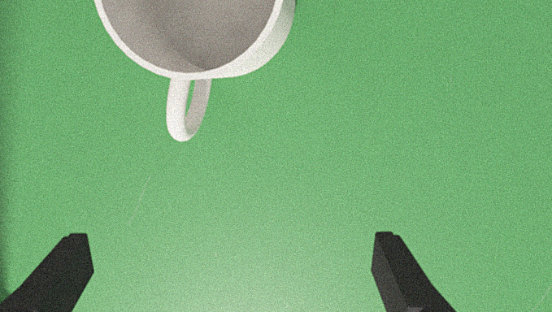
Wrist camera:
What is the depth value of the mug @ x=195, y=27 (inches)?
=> 11
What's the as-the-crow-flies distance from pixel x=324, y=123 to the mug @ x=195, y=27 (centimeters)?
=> 10
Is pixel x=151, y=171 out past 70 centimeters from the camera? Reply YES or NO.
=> NO
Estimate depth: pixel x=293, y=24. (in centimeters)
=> 28
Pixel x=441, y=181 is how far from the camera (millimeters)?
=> 287
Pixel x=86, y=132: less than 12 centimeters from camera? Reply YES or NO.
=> NO
